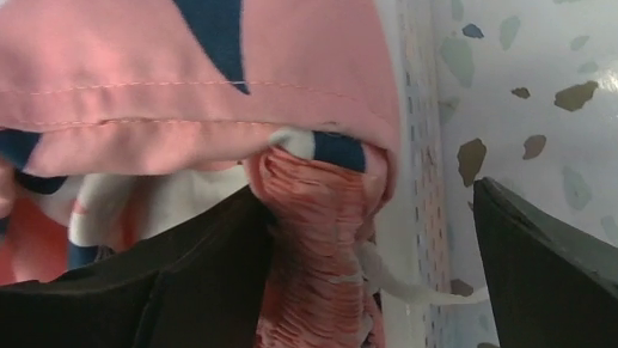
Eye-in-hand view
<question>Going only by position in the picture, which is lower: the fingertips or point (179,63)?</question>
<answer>The fingertips</answer>
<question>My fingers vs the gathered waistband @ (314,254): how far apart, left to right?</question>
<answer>Left: 1.4 cm</answer>
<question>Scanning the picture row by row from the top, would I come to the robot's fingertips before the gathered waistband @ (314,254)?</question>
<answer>Yes</answer>
